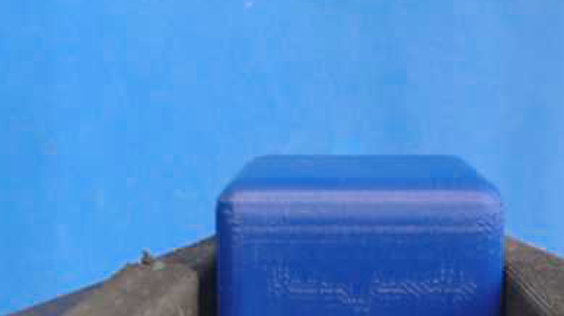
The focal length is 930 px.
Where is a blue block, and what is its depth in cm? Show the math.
Pixel: (362, 261)
Edges: (219, 297), (500, 297)
Apparent span = 500 - 219 = 281 px
Real span ~ 4.0 cm
Depth = focal length * real span / apparent span = 930 * 4.0 / 281 = 13.2 cm
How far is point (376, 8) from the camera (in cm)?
29.1
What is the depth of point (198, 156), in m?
0.293
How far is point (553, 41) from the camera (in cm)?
29.6
